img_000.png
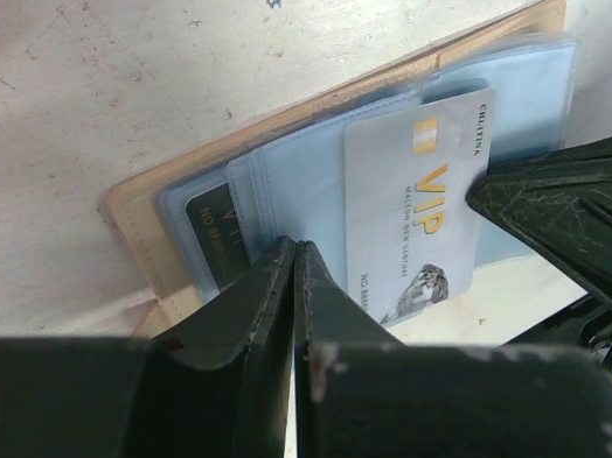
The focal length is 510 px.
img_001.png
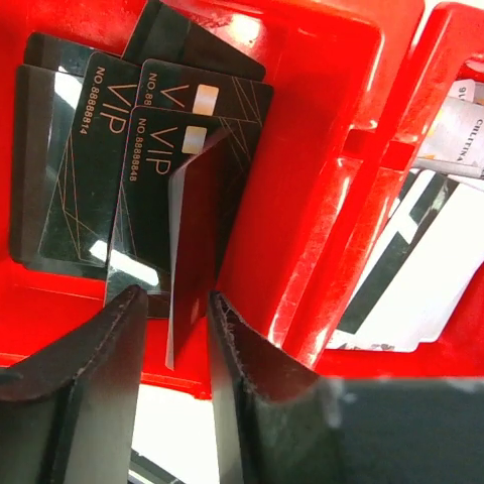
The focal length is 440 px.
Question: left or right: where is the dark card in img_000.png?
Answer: Left

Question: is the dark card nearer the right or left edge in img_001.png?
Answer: Left

